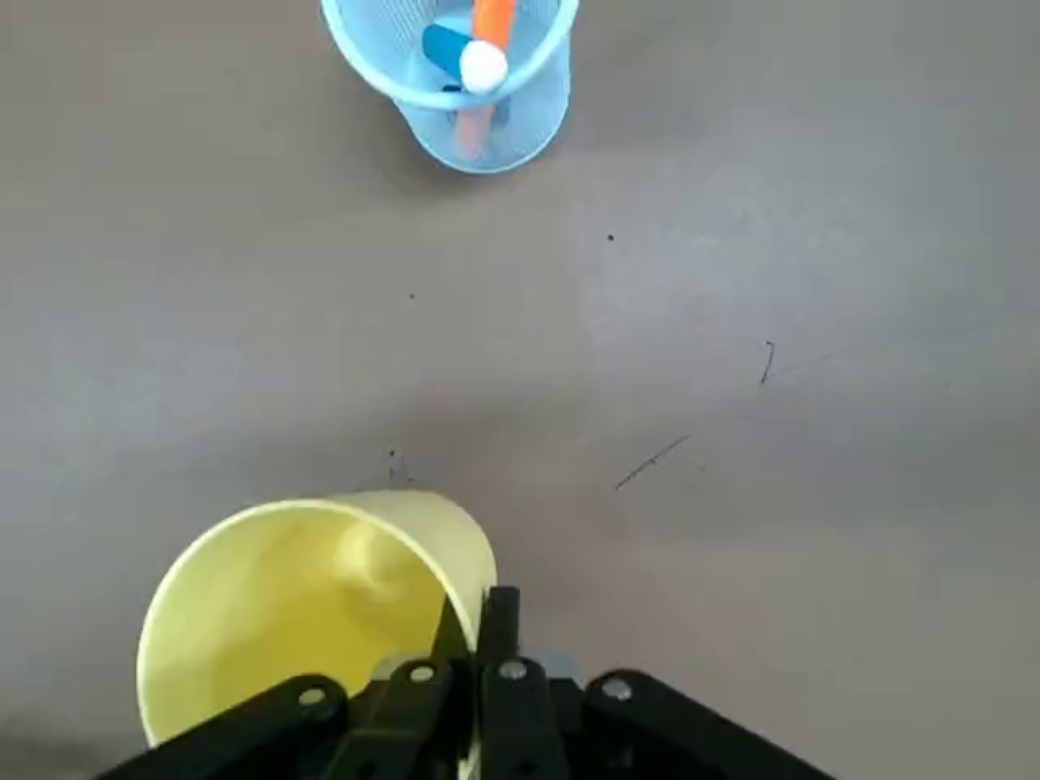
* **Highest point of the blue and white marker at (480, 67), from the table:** 119 mm.
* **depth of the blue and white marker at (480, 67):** 191 mm.
